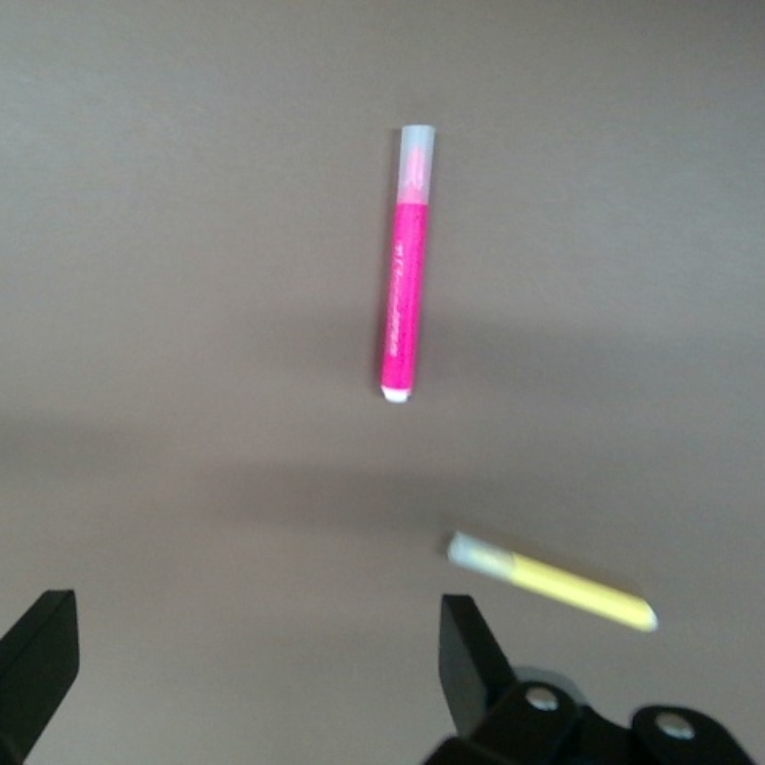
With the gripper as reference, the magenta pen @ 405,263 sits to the right.
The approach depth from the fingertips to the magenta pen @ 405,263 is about 14.7 cm.
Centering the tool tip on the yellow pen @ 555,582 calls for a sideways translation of 15.2 cm to the right.
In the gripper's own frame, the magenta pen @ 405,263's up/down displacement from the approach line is 10.2 cm up.
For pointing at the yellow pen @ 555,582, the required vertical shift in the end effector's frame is down.
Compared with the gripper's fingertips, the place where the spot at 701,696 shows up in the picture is lower.
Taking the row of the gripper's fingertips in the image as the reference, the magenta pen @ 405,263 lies above it.
